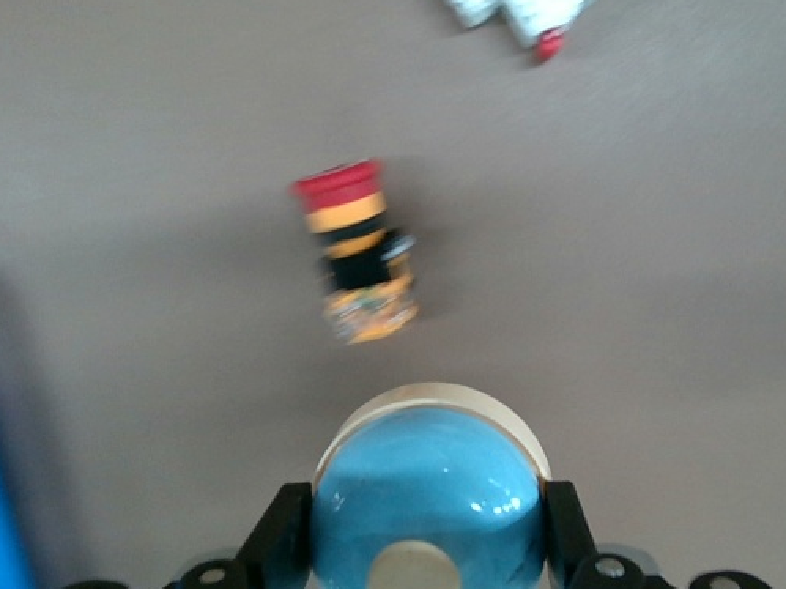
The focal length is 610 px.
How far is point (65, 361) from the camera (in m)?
0.316
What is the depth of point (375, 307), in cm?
27.3
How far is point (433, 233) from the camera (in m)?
0.293
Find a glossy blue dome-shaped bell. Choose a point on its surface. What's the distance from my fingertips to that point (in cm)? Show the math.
Where the fingertips would meet: pixel (426, 507), depth: about 16.4 cm
Glossy blue dome-shaped bell: pixel (426, 503), depth: about 13.0 cm
Ahead = object depth - fingertip depth = 13.0 - 16.4 = -3.4 cm
Right of the fingertips: about 0.2 cm
Down from the fingertips: about -1.3 cm
Distance = sqrt(ahead^2 + right^2 + down^2) = sqrt((-3.4)^2 + 0.2^2 + (-1.3)^2) = 3.6 cm
